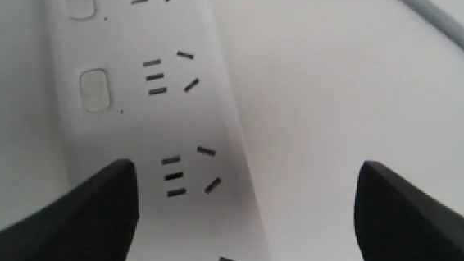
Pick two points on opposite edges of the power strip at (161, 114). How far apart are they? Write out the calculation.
True span: about 7.0 cm
Edges: (65, 138), (231, 97)
Span in the image = sqrt((231 - 65)^2 + (138 - 97)^2) = 171 px
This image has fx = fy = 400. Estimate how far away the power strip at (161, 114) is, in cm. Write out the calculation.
Distance from the camera = focal length * true span / span in the image = 400 * 7.0 / 171 = 16.4 cm
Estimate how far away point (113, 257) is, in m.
0.10
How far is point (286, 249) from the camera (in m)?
0.18
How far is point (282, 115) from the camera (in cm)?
19.1
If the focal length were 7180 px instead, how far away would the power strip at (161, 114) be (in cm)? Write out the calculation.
Distance from the camera = focal length * true span / span in the image = 7180 * 7.0 / 171 = 293.9 cm
